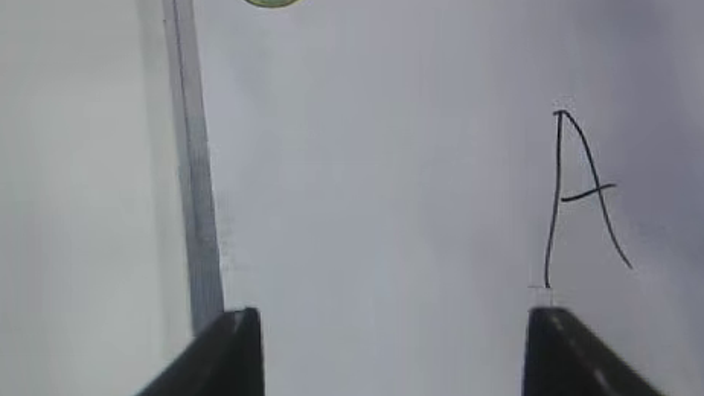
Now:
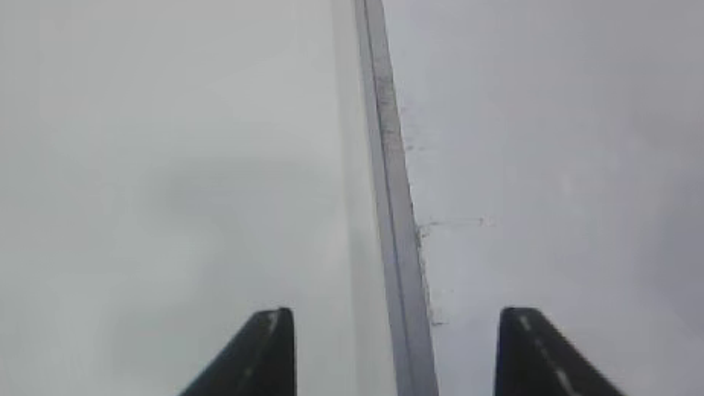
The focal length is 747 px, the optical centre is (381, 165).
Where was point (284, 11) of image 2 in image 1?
[90, 59]
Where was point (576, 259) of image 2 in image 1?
[367, 369]
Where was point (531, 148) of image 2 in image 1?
[337, 250]
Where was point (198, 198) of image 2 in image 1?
[8, 302]
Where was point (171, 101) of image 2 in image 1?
out of view
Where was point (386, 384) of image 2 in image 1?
out of view
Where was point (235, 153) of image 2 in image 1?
[44, 245]
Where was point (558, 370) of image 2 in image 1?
on the gripper
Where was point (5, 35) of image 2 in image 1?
out of view
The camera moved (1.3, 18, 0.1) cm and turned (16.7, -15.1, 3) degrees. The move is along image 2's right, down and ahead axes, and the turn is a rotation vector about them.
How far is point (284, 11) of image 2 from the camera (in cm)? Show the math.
In image 1: (90, 59)
Lens distortion: small
Without the rotation = (90, 59) rotated by (-16.7, 15.1, -3) degrees = (301, 289)
Parallax in y = 289 - 11 = 278 px
Pixels from centre = 289 - 165 = 124 px
Depth = (focal length * move down - pixels from centre * move ahead) / parallax = (747 * 18 - 124 * 0.1) / 278 = (13446 - 12.4) / 278 = 13433.6 / 278 = 48.3 cm
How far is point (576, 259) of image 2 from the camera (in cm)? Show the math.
In image 1: (367, 369)
Lens distortion: small
Without the rotation = (367, 369) rotated by (-16.7, 15.1, -3) degrees = (601, 640)
Parallax in y = 640 - 259 = 381 px
Pixels from centre = 640 - 165 = 475 px
Depth = (focal length * move down - pixels from centre * move ahead) / parallax = (747 * 18 - 475 * 0.1) / 381 = (13446 - 47.5) / 381 = 13398.5 / 381 = 35.2 cm
